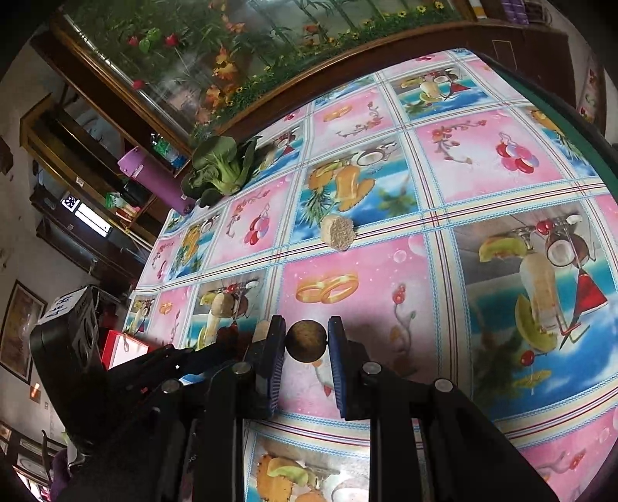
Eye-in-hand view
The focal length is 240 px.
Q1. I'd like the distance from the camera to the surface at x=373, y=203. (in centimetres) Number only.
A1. 20

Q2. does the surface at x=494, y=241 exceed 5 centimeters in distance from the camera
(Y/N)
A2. Y

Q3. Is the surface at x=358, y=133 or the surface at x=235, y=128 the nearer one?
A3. surface at x=358, y=133

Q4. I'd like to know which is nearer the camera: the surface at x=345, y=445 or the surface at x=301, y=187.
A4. surface at x=345, y=445

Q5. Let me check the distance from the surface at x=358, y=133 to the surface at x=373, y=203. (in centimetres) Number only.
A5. 14

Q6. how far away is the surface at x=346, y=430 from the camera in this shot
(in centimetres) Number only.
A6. 11

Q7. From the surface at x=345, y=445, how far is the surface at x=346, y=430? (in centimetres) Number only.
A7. 1

